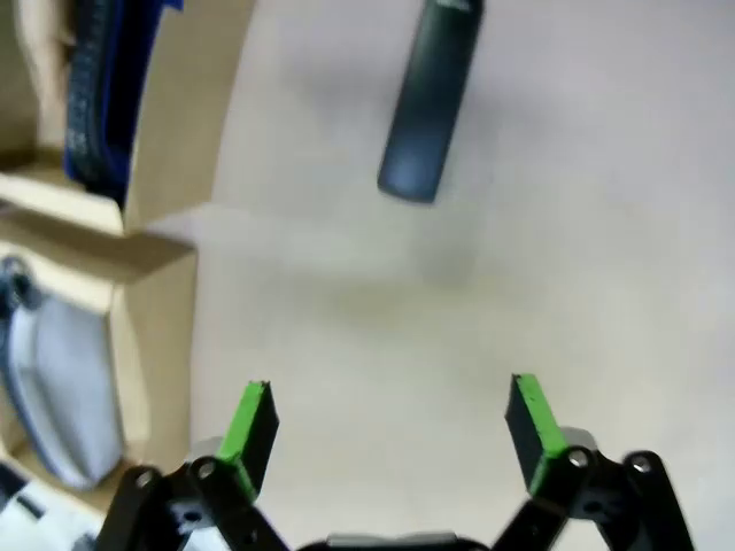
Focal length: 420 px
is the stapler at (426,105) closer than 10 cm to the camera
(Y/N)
N
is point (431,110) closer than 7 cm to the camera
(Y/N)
N
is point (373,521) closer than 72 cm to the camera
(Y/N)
Y
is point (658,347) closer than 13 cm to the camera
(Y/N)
N
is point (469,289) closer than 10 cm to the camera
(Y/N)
N
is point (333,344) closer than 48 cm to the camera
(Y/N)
Y
